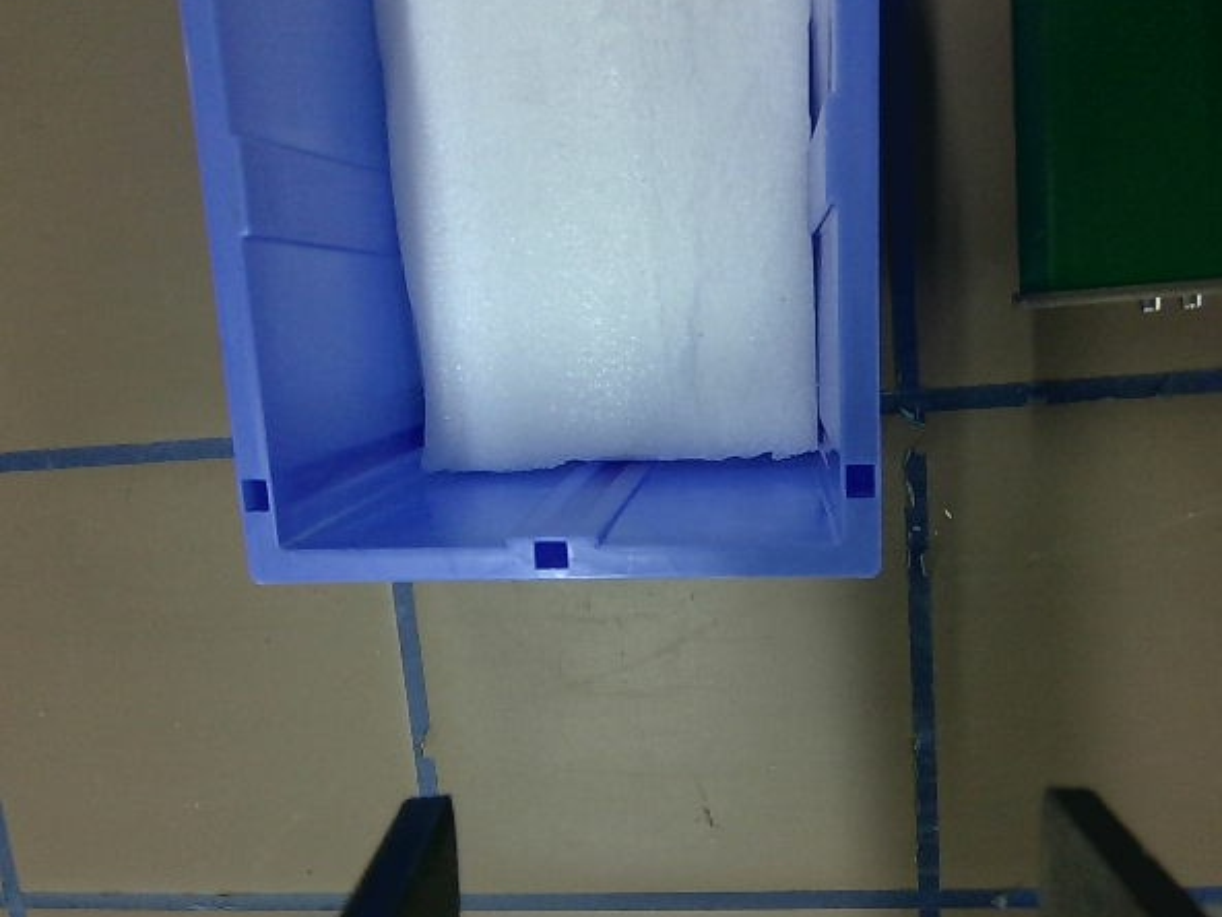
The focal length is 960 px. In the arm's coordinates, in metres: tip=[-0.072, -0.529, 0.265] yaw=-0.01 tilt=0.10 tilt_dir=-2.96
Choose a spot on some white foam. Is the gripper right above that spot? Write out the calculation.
White foam: at (599, 129)
Spot straight below the gripper: (759, 518)
Error right in the image ≈ -0.061 m
Error up in the image ≈ 0.162 m
Image right, in the arm's axes = (cos(yaw), sin(yaw)) = (cos(-0.01), sin(-0.01)) = (1.000, -0.010)
Image up, in the arm's axes = (-sin(yaw), cos(yaw)) = (0.010, 1.000)
Move = error right × image right + error up × image up = -0.061 × (1.000, -0.010) + 0.162 × (0.010, 1.000) = (-0.059, 0.163) m
Target = tip + move = (-0.072, -0.529) + (-0.059, 0.163) = (-0.131, -0.366) m
Distance to move = √((-0.059)² + 0.163²) = 0.173 m
Lined up (within 0.02 m)? 0.173 ≥ 0.02, so no
